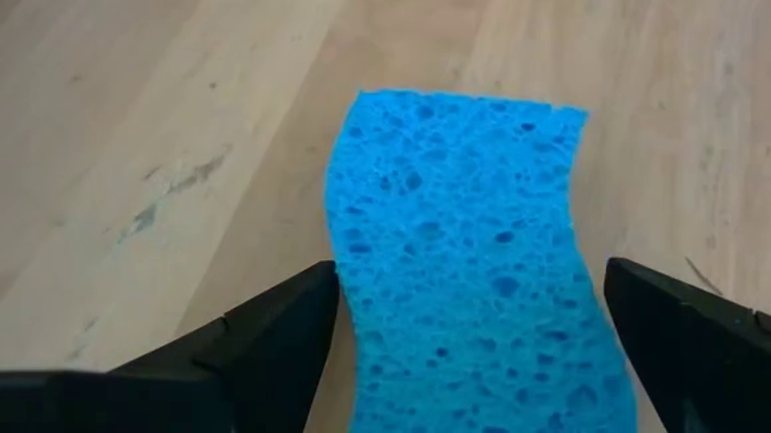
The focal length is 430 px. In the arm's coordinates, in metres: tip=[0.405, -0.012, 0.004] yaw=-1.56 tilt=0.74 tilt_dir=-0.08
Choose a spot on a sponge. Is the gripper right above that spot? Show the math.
Sponge: at (459, 222)
Where the gripper would land: (468, 273)
Gap right in the picture ≈ -0.004 m
Gap up in the picture ≈ 0.009 m
Picture right, in the arm's axes = (cos(yaw), sin(yaw)) = (cos(-1.56), sin(-1.56)) = (0.011, -1.000)
Picture up, in the arm's axes = (-sin(yaw), cos(yaw)) = (1.000, 0.011)
Move = gap right · picture right + gap up · picture up = -0.004 · (0.011, -1.000) + 0.009 · (1.000, 0.011) = (0.009, 0.004) m
Target = tip + move = (0.405, -0.012) + (0.009, 0.004) = (0.414, -0.008) m
Length of the move = √(0.009² + 0.004²) = 0.010 m
Lined up (within 0.02 m)? 0.010 < 0.02, so yes
